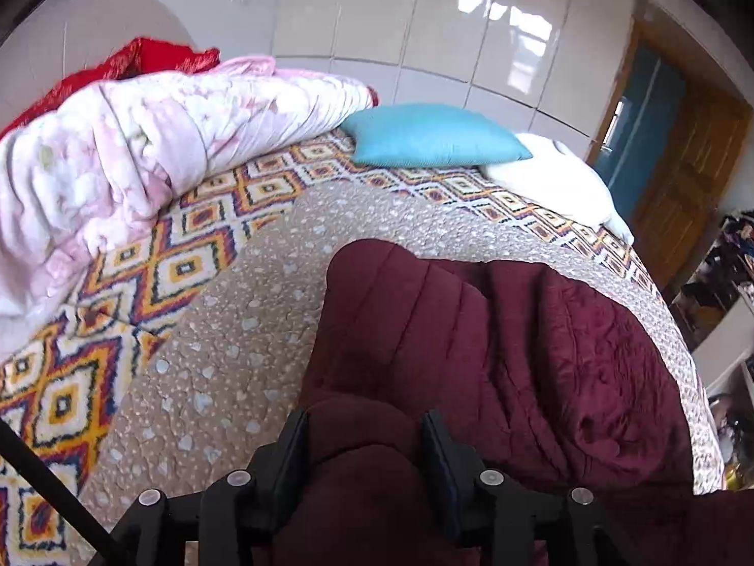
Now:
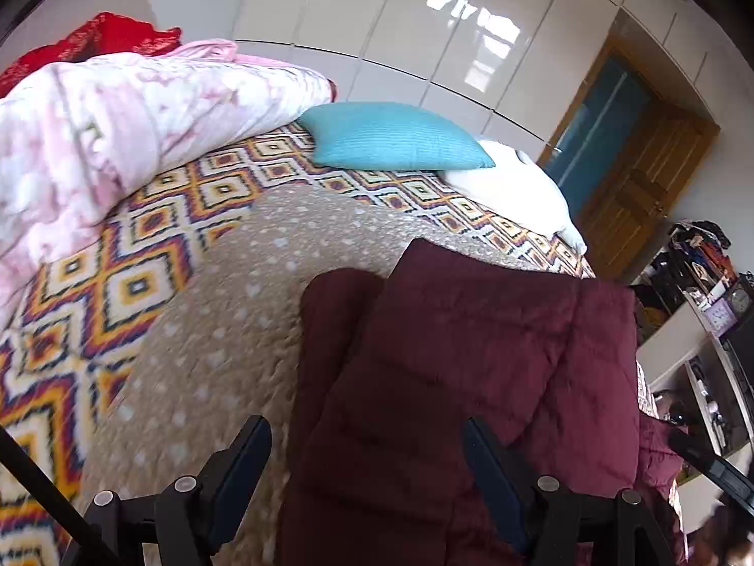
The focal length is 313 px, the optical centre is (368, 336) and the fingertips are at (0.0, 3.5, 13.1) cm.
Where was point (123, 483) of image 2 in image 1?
[149, 424]
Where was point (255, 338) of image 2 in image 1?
[287, 307]
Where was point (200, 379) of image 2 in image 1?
[232, 341]
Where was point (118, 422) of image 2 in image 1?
[153, 375]
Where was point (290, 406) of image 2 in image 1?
[306, 365]
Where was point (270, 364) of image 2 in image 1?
[299, 330]
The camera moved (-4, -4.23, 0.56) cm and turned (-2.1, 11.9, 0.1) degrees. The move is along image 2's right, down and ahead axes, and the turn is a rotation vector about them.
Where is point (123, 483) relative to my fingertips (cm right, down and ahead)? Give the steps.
Same point in image 1: (149, 424)
Lens distortion: too large to triangulate
Depth by eye ≈ 16.2 cm
Right of the camera ≈ -18.6 cm
Down from the camera ≈ 11.1 cm
From the fingertips = (right, down, depth) - fingertips = (-18.6, 11.1, 16.2) - (0.0, 3.5, 13.1) = (-18.6, 7.6, 3.1) cm
Would closing now pinch that exact spot? no
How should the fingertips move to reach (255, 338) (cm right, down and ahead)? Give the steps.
Same point in image 1: (287, 307)
Lens distortion: small
With the camera's turn undone = (287, 307) rotated by (2.1, -11.9, -0.1) degrees = (212, 293)
Shift in y = 293 - 338 = -45 px
Pixels from centre = 293 - 336 = -43 px
Depth = (focal length * move down - pixels from centre * move ahead) / shift = (313 * (-4.23) - (-43) * 0.56) / (-45) = (-1323.99 - (-24.08)) / (-45) = -1299.91 / (-45) = 28.9 cm
Right of the camera ≈ -11.0 cm
Down from the camera ≈ 0.1 cm
From the fingertips = (right, down, depth) - fingertips = (-11.0, 0.1, 28.9) - (0.0, 3.5, 13.1) = (-11.0, -3.4, 15.8) cm
Would closing now pinch that exact spot? no
